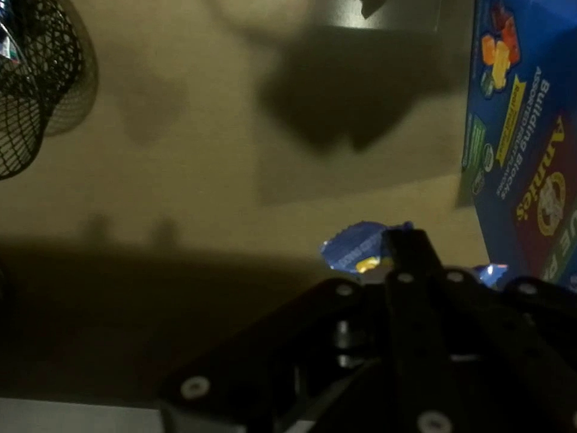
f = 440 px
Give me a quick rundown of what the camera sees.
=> A dark gripper is over a shiny blue wrapper on a tan surface, with a blue printed box on the right and a black mesh object at the upper left.
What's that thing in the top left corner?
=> It's a black mesh object, possibly a wire holder.
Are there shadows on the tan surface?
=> Yes, there are.
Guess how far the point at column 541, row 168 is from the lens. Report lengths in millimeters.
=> About 252 mm.
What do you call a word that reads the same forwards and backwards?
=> It's called a palindrome.
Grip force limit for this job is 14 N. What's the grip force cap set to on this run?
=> The grip force cap is 14 N.
